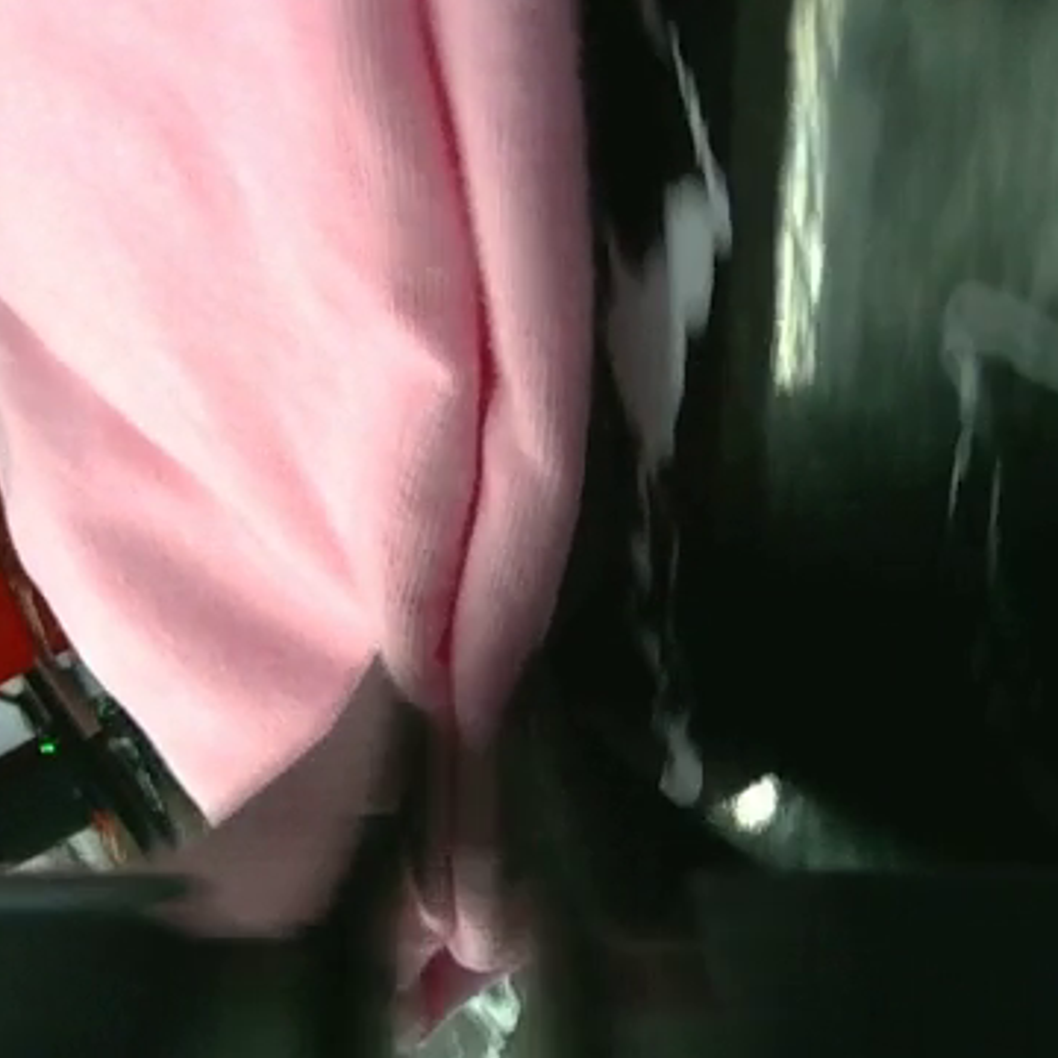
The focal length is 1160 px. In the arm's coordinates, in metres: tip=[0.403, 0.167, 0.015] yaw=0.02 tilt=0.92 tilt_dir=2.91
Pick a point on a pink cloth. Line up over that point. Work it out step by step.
Pink cloth: pixel (216, 74)
Spot straight below the gripper: (516, 635)
Gap right in the picture ≈ -0.029 m
Gap up in the picture ≈ 0.071 m
Picture right, in the arm's axes = (cos(yaw), sin(yaw)) = (cos(0.02), sin(0.02)) = (1.000, 0.020)
Picture up, in the arm's axes = (-sin(yaw), cos(yaw)) = (-0.020, 1.000)
Move = gap right * picture right + gap up * picture up = -0.029 * (1.000, 0.020) + 0.071 * (-0.020, 1.000) = (-0.030, 0.070) m
New position = tip + move = (0.403, 0.167) + (-0.030, 0.070) = (0.373, 0.237) m
Distance to move = sqrt((-0.030)^2 + 0.070^2) = 0.076 m
Already lined up (within 0.02 m)? 0.076 >= 0.02, so no
